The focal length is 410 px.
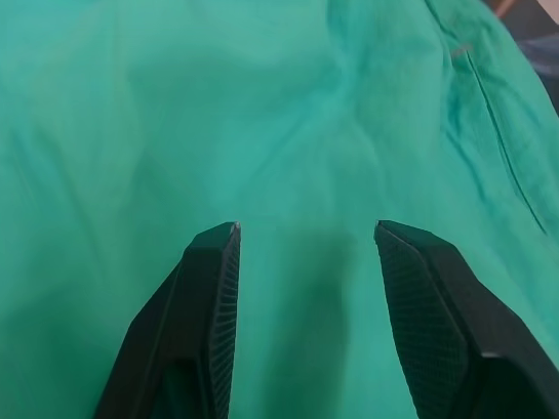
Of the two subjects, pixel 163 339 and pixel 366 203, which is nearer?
pixel 163 339

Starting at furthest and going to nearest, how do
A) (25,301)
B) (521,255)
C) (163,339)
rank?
(521,255) → (25,301) → (163,339)

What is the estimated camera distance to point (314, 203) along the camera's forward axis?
0.410ft

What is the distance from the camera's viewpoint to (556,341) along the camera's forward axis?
12.6 cm

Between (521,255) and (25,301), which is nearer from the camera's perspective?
(25,301)

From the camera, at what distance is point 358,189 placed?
130 mm

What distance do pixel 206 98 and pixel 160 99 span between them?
0.57 inches

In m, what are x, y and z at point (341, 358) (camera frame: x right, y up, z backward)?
(0.016, -0.038, -0.104)

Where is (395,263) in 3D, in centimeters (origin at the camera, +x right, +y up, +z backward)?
(2.8, -1.3, -10.0)

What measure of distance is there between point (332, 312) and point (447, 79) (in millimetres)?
129

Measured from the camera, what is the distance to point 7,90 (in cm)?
12.1

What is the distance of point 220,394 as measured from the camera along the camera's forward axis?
0.243 ft

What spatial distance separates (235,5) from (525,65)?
0.440ft

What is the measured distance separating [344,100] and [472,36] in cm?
9.0

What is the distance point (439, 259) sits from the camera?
0.077 meters

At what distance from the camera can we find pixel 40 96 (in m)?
0.120

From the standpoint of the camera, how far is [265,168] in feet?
0.424

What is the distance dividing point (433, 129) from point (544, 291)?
0.067m

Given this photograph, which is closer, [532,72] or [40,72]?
[40,72]

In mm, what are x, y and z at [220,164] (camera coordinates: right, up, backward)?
(-18, 14, -125)

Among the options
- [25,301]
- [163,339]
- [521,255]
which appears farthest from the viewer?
[521,255]

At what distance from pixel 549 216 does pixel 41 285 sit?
16.9 cm

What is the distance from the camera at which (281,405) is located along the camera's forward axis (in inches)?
3.83
